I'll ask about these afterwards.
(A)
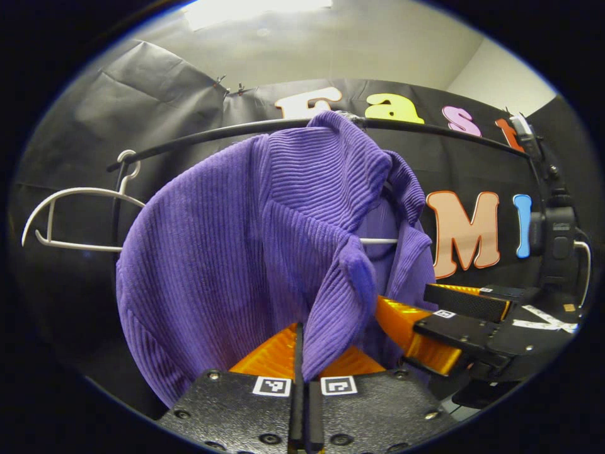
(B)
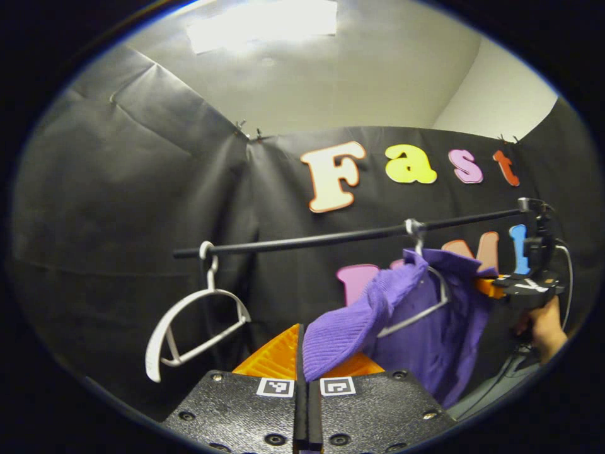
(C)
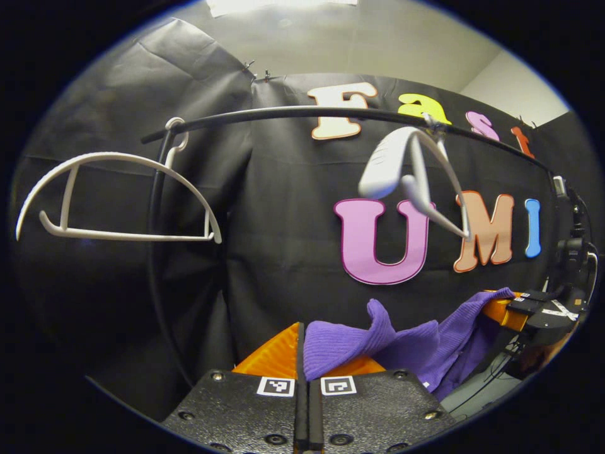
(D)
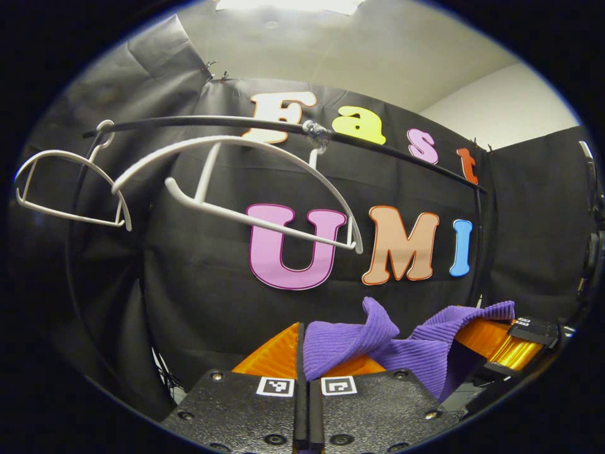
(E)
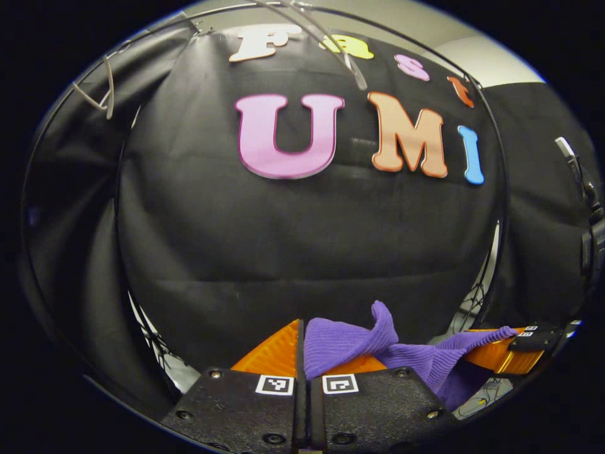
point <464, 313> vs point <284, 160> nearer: Point <284, 160>
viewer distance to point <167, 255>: 400 mm
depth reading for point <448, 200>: 534 mm
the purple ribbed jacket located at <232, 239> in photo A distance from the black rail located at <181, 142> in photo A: 219 mm
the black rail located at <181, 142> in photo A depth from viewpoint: 219 mm
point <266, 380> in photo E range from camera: 59 mm
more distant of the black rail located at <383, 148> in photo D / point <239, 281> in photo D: Point <239, 281> in photo D
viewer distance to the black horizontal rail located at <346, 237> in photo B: 297 mm
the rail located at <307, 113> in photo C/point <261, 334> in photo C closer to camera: The rail located at <307, 113> in photo C
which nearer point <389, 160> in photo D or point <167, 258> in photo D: Point <167, 258> in photo D
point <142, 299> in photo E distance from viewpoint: 376 mm
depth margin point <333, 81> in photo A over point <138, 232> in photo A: 588 mm
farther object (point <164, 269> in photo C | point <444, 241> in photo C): Point <444, 241> in photo C
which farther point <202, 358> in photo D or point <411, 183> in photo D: Point <411, 183> in photo D
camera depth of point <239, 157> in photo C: 544 mm
